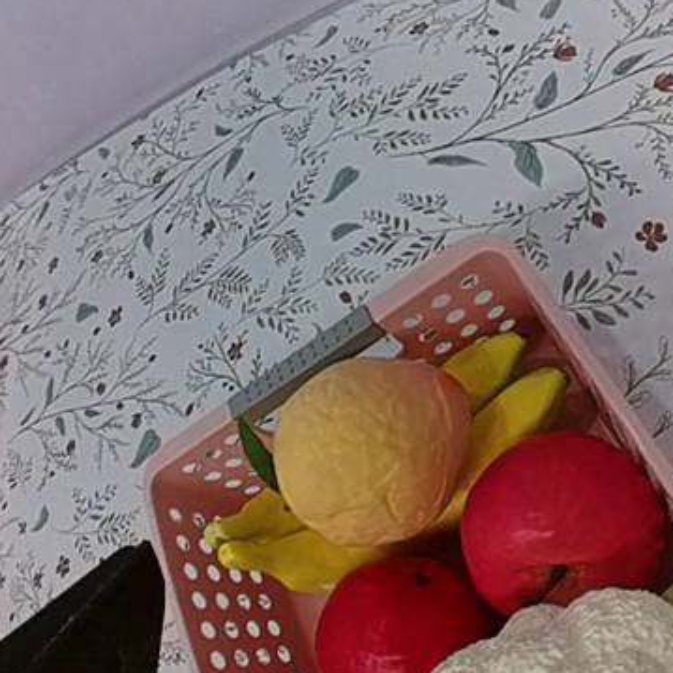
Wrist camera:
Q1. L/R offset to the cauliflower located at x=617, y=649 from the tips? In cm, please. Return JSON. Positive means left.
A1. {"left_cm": -5.4}

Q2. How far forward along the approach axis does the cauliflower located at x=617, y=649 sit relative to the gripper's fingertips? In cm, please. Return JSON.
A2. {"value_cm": 2.5}

